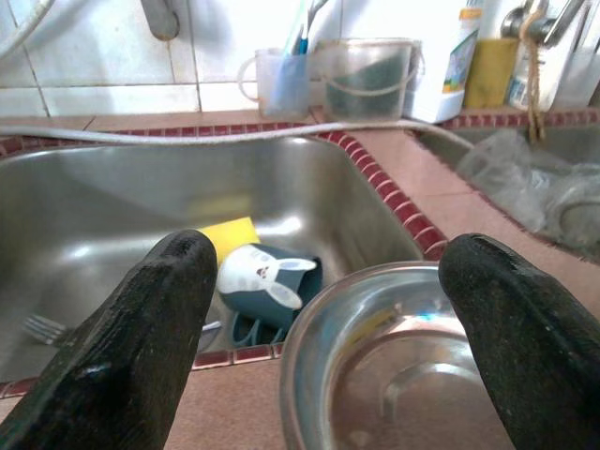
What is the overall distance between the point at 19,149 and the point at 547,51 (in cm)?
67.3

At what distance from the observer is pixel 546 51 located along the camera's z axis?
51.0 cm

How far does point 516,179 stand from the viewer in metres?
0.523

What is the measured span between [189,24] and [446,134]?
351 mm

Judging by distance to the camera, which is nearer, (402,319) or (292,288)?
(402,319)

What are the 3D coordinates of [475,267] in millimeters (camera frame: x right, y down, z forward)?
(40, 10, 87)

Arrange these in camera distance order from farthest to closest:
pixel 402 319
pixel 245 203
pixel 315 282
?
pixel 245 203, pixel 315 282, pixel 402 319

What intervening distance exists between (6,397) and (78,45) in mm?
430

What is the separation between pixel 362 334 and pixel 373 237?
195mm

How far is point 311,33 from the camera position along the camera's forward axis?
1.620ft

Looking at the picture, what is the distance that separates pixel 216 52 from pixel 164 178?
17.7 cm

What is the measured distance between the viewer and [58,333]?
1.289 feet

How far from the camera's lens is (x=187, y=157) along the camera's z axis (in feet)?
1.483

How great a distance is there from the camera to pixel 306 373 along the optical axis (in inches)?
5.92

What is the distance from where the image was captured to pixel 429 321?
186 mm

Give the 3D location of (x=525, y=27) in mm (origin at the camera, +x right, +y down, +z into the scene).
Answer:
(303, -266, 507)

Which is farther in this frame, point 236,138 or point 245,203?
point 245,203

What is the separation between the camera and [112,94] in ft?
1.584

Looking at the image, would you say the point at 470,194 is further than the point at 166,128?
No

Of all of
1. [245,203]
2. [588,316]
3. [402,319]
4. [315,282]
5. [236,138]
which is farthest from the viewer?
[245,203]

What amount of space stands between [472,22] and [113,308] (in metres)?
0.507

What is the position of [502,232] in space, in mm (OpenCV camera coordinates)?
(149, 7, 279)

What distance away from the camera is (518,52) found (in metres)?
0.537
